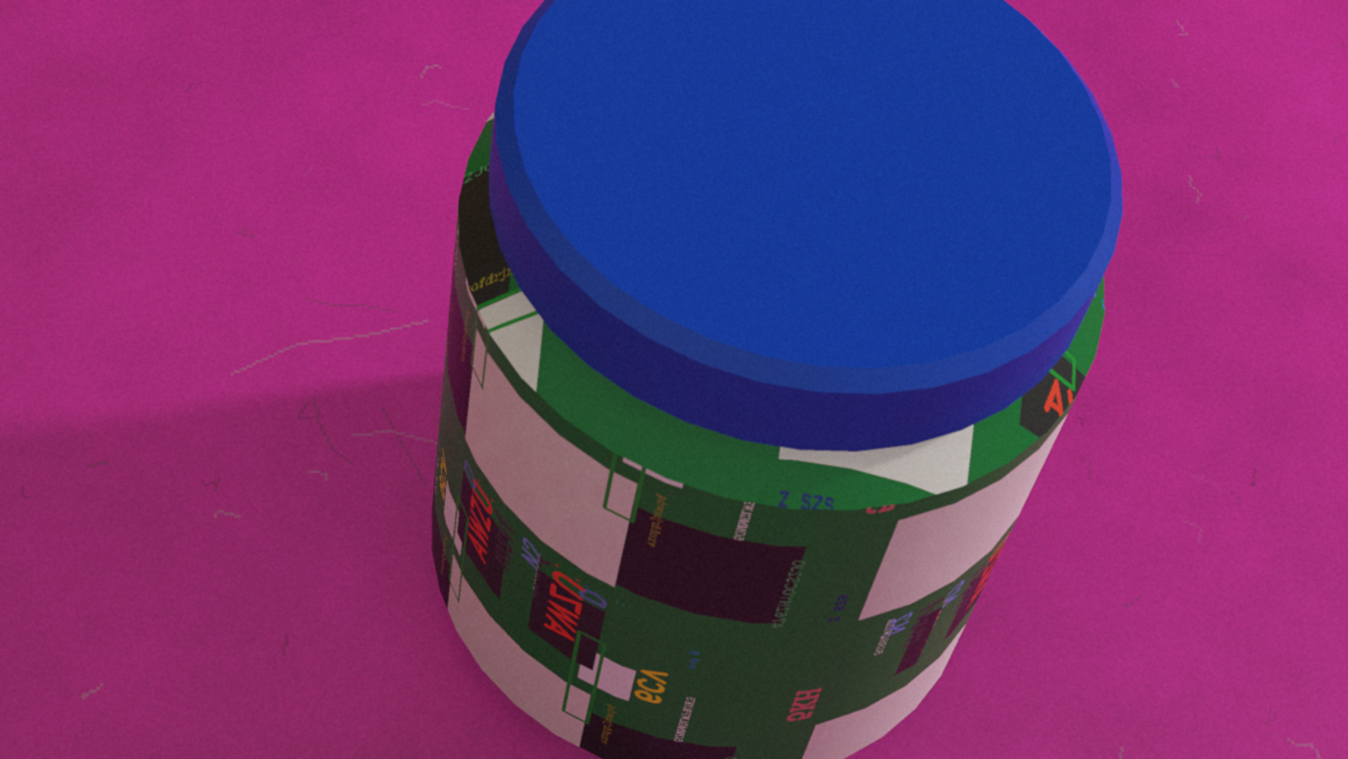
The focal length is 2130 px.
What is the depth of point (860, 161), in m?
0.249
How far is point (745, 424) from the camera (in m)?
0.236
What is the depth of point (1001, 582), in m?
0.332
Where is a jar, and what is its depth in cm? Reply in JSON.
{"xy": [758, 358], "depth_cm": 23.0}
